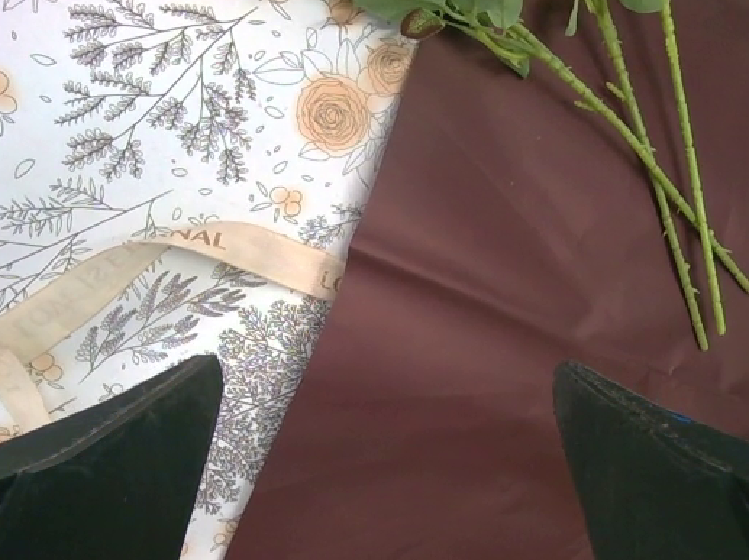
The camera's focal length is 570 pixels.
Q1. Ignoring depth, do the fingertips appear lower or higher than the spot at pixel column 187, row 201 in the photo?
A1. lower

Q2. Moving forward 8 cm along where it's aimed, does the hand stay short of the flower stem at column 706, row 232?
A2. yes

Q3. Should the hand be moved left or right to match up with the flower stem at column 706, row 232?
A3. right

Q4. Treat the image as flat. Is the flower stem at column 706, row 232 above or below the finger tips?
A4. above

